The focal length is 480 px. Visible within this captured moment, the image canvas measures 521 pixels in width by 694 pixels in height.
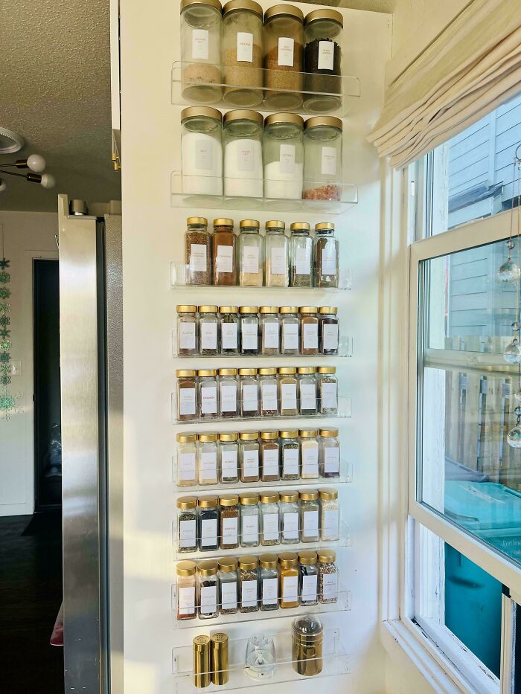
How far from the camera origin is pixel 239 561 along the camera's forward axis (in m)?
1.33

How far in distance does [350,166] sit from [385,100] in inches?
8.6

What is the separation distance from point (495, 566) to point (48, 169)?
3.23 metres

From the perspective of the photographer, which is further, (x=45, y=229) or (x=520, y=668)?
(x=45, y=229)

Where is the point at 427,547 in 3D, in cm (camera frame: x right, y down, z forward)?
(50, 60, 142)

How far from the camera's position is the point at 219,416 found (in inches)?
51.3

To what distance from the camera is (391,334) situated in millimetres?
1462

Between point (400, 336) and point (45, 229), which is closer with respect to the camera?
point (400, 336)

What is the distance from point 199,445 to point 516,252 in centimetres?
91

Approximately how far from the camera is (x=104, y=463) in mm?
1459

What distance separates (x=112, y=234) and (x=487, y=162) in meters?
1.03

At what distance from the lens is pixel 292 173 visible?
1260 mm

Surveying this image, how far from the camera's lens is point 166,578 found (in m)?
1.37

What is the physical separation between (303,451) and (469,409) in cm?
45

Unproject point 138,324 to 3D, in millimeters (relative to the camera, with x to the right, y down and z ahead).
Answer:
(-340, -62, 1328)

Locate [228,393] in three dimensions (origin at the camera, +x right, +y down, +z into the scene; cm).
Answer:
(-9, 13, 130)

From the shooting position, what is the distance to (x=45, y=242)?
4039 mm

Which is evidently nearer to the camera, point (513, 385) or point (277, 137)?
point (513, 385)

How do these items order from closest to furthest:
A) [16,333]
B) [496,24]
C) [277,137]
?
[496,24] → [277,137] → [16,333]

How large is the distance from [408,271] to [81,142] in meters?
2.10

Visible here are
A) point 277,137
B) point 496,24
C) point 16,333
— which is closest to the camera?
point 496,24

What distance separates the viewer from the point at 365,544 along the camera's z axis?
1482 millimetres

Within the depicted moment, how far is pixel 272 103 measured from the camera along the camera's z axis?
4.38 feet
